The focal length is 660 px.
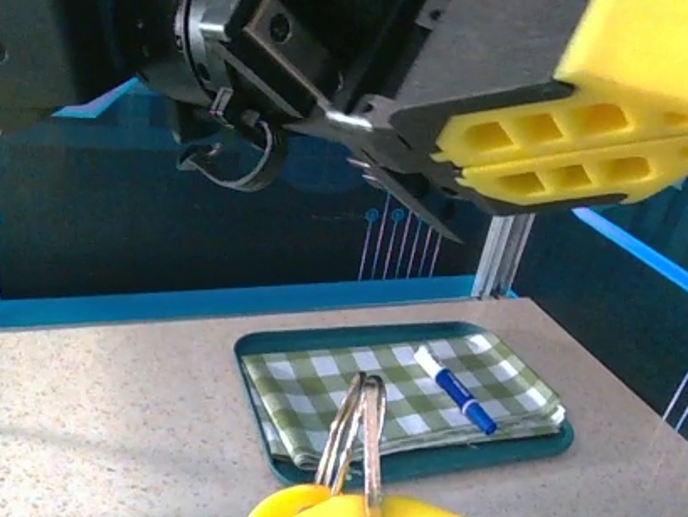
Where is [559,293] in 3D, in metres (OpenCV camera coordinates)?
(0.285, 0.047, 0.862)

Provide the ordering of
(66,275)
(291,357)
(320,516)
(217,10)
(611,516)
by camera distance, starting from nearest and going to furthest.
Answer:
(320,516), (217,10), (611,516), (291,357), (66,275)

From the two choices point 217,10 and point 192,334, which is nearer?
point 217,10

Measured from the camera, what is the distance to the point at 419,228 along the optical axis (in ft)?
2.917

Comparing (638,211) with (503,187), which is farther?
(638,211)

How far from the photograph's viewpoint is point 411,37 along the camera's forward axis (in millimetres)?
153

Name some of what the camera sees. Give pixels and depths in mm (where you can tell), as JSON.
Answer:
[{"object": "keyring", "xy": [364, 418]}, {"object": "teal tray", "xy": [500, 448], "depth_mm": 608}, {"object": "folded green checked cloth", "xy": [381, 383]}]

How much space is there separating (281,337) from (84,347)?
195 mm

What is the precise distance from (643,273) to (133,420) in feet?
1.849

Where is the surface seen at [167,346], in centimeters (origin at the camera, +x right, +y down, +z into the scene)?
(-18.0, 9.0, 67.8)

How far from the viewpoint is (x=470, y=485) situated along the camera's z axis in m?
0.567

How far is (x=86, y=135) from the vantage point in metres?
0.673

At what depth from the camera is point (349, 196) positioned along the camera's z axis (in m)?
0.822

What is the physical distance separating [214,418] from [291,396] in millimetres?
74

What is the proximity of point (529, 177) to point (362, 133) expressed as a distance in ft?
0.131

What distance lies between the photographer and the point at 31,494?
488mm

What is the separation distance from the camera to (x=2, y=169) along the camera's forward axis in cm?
65.8

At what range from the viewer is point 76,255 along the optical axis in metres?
0.728
